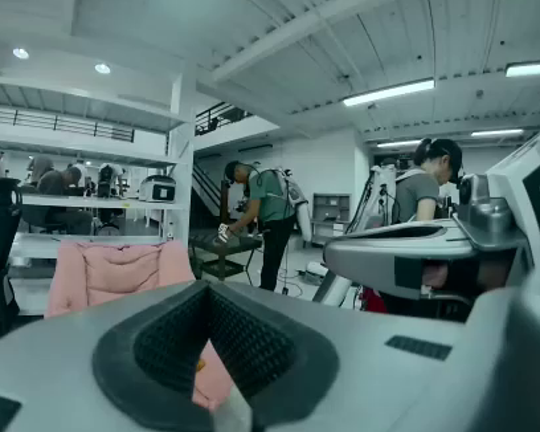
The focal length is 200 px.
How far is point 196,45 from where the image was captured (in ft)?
5.421

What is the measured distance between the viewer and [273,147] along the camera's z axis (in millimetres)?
4852

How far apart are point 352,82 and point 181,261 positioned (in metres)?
3.053

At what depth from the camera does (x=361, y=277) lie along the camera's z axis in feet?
0.462

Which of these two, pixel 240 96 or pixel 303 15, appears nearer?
pixel 303 15

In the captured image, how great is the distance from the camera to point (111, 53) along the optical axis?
1204 millimetres

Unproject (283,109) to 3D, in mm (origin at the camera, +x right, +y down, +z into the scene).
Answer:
(340, -1934, 3452)

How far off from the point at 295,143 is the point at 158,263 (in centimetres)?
432.4

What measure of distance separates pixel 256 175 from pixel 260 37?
4.940ft

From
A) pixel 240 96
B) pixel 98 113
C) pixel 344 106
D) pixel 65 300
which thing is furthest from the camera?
pixel 344 106

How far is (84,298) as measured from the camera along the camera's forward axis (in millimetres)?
582

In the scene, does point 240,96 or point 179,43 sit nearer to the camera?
point 179,43

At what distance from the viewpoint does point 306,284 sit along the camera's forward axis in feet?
8.875

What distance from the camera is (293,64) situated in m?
2.109

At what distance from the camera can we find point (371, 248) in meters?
0.135

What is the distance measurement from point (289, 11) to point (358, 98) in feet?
4.286

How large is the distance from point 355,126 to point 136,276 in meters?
4.627

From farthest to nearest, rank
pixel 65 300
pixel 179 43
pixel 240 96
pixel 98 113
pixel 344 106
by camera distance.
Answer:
pixel 344 106
pixel 240 96
pixel 179 43
pixel 98 113
pixel 65 300

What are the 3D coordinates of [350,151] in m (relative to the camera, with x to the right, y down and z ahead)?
(1.684, -1.252, 4.063)

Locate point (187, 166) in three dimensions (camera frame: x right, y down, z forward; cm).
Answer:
(-73.2, -44.4, 164.7)

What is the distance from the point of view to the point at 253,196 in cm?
175.6

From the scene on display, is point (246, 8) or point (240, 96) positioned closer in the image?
point (246, 8)

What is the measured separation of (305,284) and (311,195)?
2268 millimetres
